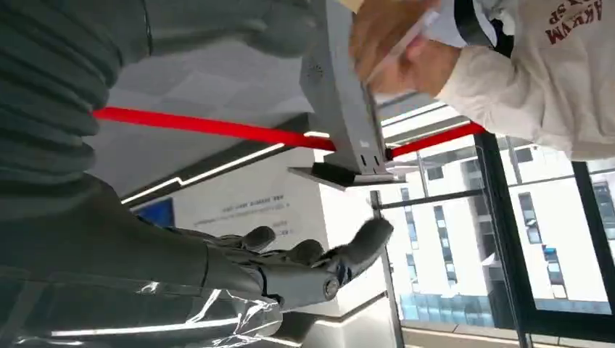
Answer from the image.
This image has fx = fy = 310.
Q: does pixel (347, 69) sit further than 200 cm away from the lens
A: no
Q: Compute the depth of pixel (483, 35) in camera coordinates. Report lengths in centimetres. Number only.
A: 91.9
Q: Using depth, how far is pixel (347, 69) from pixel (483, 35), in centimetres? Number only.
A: 59.2
